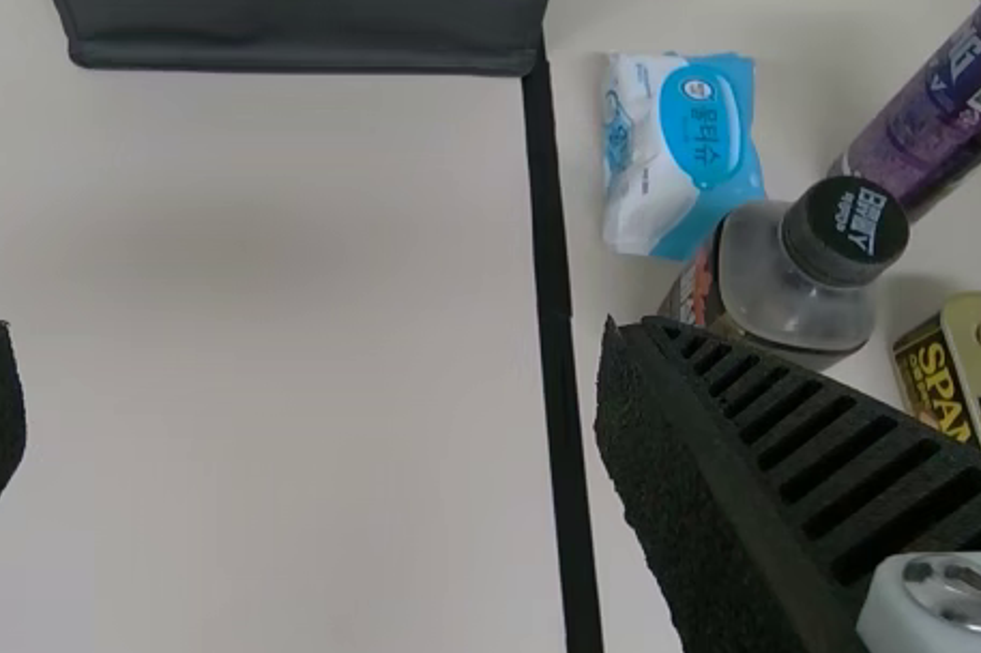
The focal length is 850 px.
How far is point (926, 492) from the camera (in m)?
0.074
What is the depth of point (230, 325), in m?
0.470
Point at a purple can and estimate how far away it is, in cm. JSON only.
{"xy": [964, 97], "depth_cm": 40.6}
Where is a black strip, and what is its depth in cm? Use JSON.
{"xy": [569, 422], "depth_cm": 44.9}
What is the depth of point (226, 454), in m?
0.439
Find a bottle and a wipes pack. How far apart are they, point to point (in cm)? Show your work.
Bottle: at (782, 278), depth ≈ 33.5 cm
Wipes pack: at (685, 149), depth ≈ 45.9 cm
Gap across the image ≈ 7.2 cm
Depth gap = 45.9 - 33.5 = 12.4 cm
Distance = √(gap across the image² + depth gap²) = √(7.2² + 12.4²) = 14.3 cm
